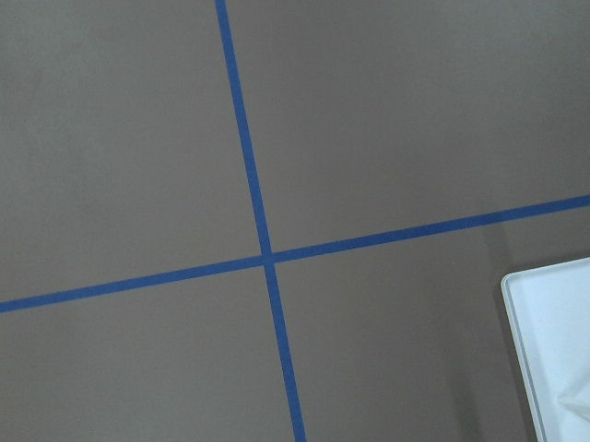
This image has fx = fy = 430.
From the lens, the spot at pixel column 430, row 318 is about 0.393 m away.
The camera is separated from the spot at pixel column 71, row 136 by 0.426 m.
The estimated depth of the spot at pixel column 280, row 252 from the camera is 0.405 m.
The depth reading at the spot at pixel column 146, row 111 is 0.424 m.
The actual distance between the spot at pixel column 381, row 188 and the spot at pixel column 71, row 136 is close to 0.309 m.
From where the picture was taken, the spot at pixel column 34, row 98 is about 0.432 m away.
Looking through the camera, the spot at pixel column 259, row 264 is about 0.406 m away.
